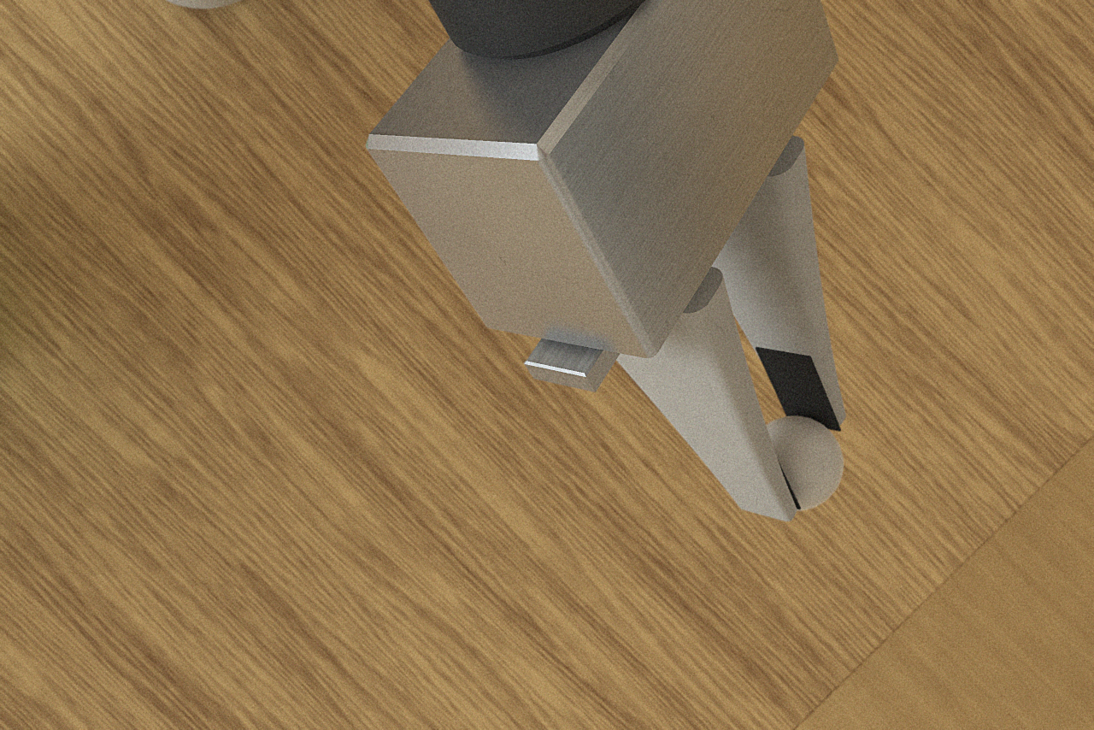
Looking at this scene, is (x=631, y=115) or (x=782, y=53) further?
(x=782, y=53)

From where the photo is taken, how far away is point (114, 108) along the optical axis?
0.66 meters

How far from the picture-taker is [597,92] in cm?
20.9

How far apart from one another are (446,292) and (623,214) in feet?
1.48

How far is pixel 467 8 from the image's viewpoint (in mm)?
214

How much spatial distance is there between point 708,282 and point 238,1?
48.6 cm

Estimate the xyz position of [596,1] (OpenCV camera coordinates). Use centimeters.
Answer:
(0.9, -6.3, 21.0)

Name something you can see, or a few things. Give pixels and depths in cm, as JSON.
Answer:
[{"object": "ball", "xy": [807, 458], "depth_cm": 32.5}]

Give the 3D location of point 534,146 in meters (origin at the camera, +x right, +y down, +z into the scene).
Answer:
(-0.002, -0.037, 0.202)

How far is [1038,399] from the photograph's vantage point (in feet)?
2.18

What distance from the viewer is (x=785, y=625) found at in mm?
668

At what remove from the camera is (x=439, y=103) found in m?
0.23

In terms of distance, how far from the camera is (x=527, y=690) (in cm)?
66.9

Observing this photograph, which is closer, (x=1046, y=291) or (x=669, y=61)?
(x=669, y=61)

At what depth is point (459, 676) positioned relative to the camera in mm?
668

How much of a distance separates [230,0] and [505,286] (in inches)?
18.73

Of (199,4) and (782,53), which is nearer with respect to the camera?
(782,53)

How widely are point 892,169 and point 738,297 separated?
388mm
